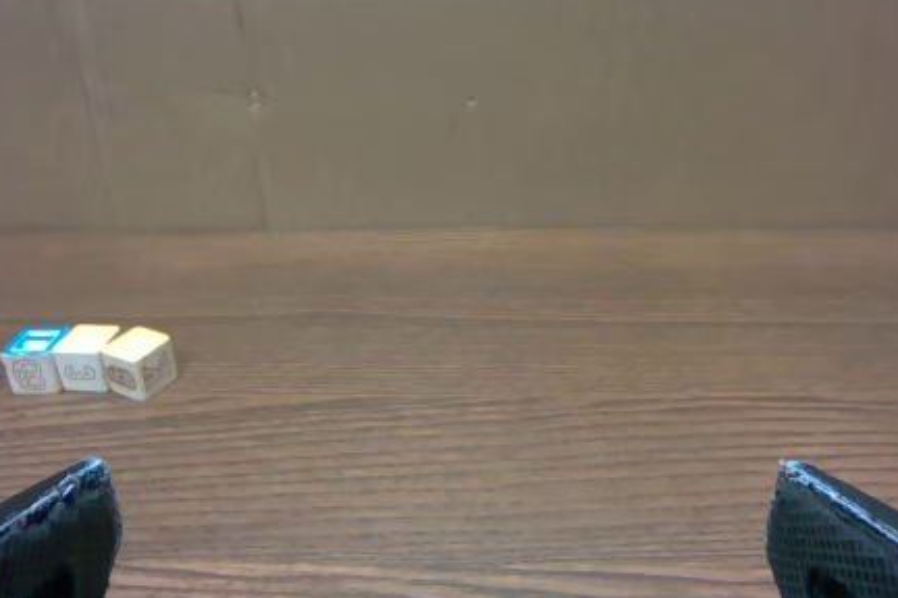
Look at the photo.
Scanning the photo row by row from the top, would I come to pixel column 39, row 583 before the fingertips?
No.
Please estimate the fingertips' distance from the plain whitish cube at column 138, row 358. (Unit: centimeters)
It measures 35.7 cm.
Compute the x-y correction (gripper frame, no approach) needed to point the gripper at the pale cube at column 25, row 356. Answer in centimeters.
Go 25.3 cm left and 15.6 cm down.
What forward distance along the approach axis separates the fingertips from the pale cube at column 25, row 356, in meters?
Still 0.270 m.
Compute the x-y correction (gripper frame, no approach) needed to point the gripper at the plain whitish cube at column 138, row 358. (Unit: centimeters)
You'd move 18.1 cm left and 15.4 cm down.
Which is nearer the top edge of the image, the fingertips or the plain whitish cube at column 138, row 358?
The plain whitish cube at column 138, row 358 is nearer the top of the image than the fingertips.
